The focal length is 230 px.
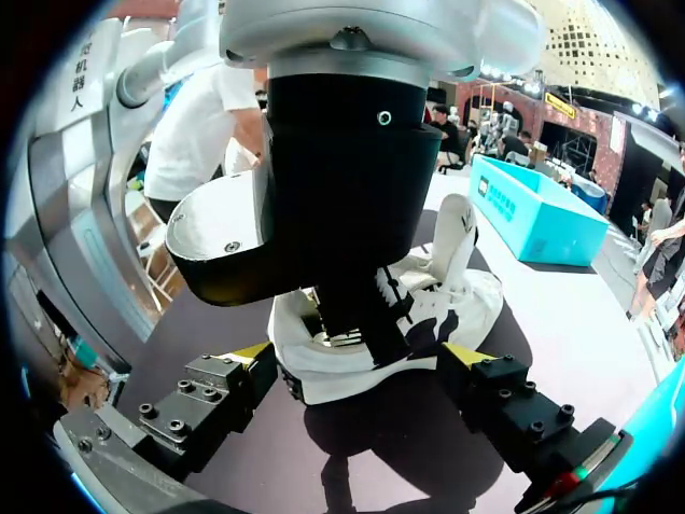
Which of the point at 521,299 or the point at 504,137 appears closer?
the point at 521,299

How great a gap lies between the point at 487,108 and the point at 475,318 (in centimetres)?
664.1

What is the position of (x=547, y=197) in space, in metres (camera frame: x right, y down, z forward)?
(0.682, -0.210, 0.510)

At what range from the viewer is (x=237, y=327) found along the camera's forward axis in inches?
10.79

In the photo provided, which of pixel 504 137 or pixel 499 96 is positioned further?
pixel 499 96

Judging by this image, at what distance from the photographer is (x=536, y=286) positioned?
306mm

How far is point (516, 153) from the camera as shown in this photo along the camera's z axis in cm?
247.1

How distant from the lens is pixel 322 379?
0.184 metres

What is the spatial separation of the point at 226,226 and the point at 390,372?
0.197 metres

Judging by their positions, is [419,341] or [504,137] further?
[504,137]

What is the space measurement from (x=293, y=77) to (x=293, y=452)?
0.842ft

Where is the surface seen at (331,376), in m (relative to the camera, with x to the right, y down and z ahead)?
(-0.011, 0.106, 0.182)

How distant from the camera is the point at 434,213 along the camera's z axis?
0.533 meters

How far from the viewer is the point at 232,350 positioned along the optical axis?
0.800ft

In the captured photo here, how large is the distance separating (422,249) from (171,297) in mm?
1743

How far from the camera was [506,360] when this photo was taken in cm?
6.6

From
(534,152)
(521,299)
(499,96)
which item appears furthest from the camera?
(499,96)

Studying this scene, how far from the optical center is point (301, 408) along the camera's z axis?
0.624 ft

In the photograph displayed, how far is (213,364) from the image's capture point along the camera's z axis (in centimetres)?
6.7

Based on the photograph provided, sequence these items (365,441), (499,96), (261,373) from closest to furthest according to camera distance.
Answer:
(261,373) → (365,441) → (499,96)

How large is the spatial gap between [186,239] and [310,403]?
7.76 inches

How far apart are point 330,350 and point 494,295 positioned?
0.670 ft

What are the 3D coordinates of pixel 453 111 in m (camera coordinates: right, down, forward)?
(2.959, -4.038, 4.736)
